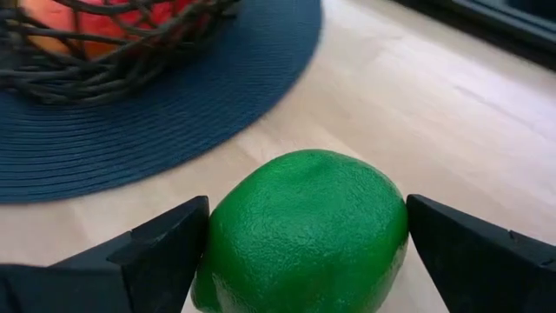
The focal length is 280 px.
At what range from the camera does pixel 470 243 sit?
0.074 m

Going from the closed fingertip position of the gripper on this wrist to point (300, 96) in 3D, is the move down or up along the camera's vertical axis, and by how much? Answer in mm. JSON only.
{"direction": "up", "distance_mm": 60}

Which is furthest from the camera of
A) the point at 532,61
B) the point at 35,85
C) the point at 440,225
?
the point at 532,61

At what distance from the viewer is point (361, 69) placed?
0.670ft

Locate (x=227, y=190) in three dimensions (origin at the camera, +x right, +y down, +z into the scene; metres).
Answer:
(-0.028, 0.018, 0.154)

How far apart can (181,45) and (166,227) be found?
0.136m

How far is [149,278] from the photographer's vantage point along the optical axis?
6.7 centimetres

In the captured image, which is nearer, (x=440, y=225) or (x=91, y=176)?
(x=440, y=225)

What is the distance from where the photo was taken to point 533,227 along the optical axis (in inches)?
5.54

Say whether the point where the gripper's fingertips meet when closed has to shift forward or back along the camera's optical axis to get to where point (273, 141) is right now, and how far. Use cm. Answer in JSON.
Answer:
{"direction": "forward", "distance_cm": 6.3}

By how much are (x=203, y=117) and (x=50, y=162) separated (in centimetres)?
9.2

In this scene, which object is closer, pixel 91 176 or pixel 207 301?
pixel 207 301

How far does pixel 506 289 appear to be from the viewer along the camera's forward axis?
0.064 m

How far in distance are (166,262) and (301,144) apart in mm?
111

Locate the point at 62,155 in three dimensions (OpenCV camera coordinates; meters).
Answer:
(-0.129, -0.001, 0.165)

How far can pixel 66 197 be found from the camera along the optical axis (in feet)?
0.501

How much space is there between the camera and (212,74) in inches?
7.81

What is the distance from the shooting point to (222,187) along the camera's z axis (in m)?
0.156

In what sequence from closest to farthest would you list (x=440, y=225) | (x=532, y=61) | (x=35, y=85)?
1. (x=440, y=225)
2. (x=35, y=85)
3. (x=532, y=61)

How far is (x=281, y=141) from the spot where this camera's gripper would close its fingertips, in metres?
0.069

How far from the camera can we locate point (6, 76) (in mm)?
154

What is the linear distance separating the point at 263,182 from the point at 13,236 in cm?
14.2

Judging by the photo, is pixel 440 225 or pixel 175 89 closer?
pixel 440 225

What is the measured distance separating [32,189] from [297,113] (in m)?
0.159

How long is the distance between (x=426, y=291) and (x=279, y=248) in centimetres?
8.7

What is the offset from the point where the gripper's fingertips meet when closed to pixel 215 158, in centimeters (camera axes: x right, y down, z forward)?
(-4.8, -1.8, 5.6)

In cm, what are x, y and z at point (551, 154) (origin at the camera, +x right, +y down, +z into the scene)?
(16.0, -0.2, 16.3)
